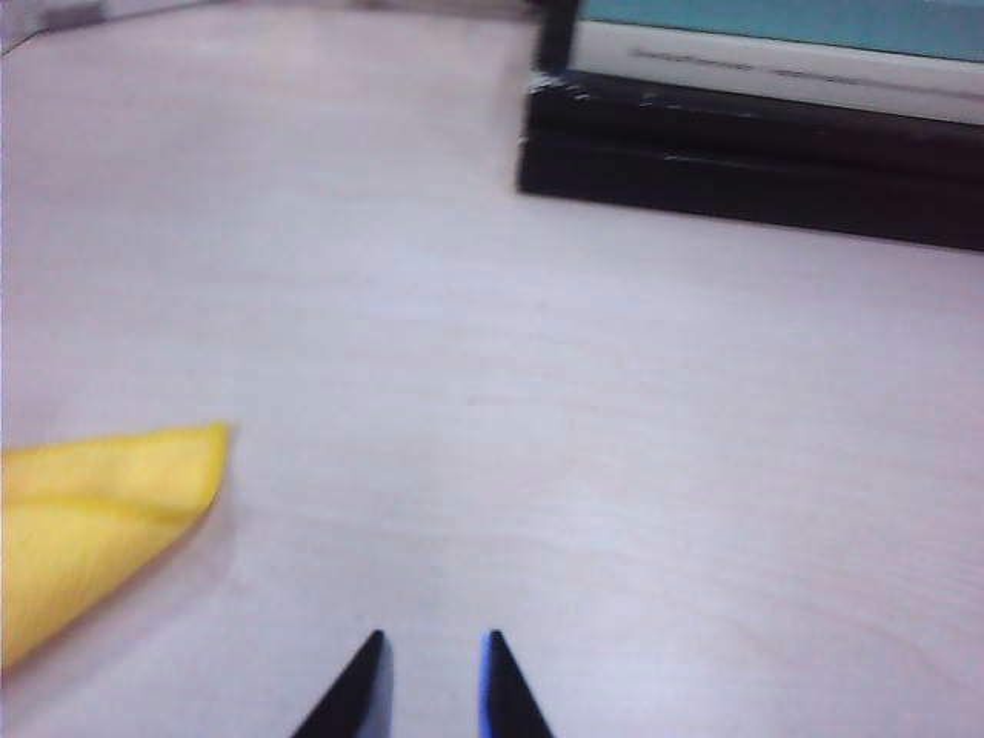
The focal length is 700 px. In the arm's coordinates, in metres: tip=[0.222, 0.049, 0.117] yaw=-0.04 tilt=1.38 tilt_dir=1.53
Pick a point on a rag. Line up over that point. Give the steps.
Rag: at (93, 509)
Spot straight below the gripper: below the image
Gap right in the image ≈ -0.099 m
Gap up in the image ≈ 0.065 m
Image right, in the arm's axes = (cos(yaw), sin(yaw)) = (cos(-0.04), sin(-0.04)) = (0.999, -0.040)
Image up, in the arm's axes = (-sin(yaw), cos(yaw)) = (0.040, 0.999)
Move = gap right × image right + gap up × image up = -0.099 × (0.999, -0.040) + 0.065 × (0.040, 0.999) = (-0.096, 0.069) m
Target = tip + move = (0.222, 0.049) + (-0.096, 0.069) = (0.126, 0.118) m
Distance to move = √((-0.096)² + 0.069²) = 0.118 m
Lined up to begin with (within 0.02 m)? 0.118 ≥ 0.02, so no
